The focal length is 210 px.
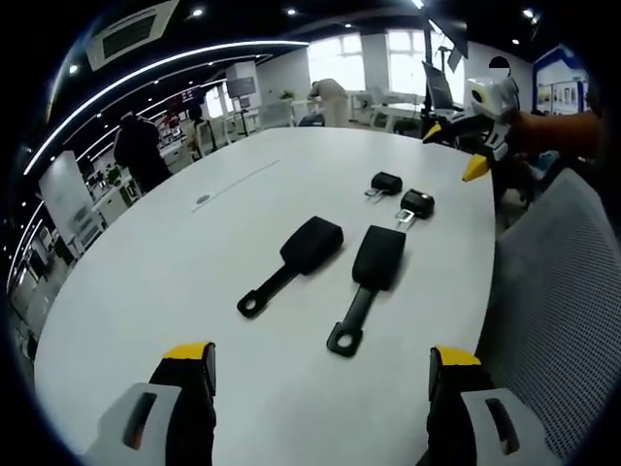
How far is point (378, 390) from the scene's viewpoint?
0.15 metres

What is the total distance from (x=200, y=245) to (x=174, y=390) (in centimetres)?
32.2

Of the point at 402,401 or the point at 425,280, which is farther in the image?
the point at 425,280

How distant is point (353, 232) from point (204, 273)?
0.23 m

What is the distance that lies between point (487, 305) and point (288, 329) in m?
0.24

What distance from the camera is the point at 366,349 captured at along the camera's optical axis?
0.18 meters

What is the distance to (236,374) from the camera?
171mm

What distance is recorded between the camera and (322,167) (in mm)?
478

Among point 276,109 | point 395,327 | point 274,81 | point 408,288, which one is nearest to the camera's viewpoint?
point 395,327

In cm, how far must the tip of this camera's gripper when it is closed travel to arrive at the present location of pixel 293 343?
9.1

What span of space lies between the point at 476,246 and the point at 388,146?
45.7 cm

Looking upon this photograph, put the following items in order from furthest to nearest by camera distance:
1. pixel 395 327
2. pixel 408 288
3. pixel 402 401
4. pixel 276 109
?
pixel 276 109, pixel 408 288, pixel 395 327, pixel 402 401

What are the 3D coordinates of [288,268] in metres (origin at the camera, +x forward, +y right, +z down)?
(0.252, -0.038, 0.025)

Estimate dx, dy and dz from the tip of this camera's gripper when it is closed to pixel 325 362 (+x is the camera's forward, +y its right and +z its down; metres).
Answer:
(0.060, 0.002, 0.051)

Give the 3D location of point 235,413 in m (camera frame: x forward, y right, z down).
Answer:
(0.140, -0.082, 0.160)

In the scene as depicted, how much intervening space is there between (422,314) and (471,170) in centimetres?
21.4

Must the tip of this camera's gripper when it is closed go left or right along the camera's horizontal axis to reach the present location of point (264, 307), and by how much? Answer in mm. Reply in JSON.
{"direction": "left", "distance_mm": 67}

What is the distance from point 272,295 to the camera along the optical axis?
0.24 m

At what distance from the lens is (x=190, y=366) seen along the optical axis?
0.07 m

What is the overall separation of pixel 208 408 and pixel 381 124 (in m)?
2.85

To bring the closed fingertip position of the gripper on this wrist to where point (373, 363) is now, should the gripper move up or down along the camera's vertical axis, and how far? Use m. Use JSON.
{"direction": "down", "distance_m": 0.050}

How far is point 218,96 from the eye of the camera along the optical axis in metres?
3.48

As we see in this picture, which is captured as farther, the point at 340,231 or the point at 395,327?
the point at 340,231

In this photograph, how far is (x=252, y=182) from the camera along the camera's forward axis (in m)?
0.47

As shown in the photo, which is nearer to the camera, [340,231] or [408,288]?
[408,288]

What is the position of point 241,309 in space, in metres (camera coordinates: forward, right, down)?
(0.220, -0.091, 0.071)

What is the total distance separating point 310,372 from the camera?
170mm
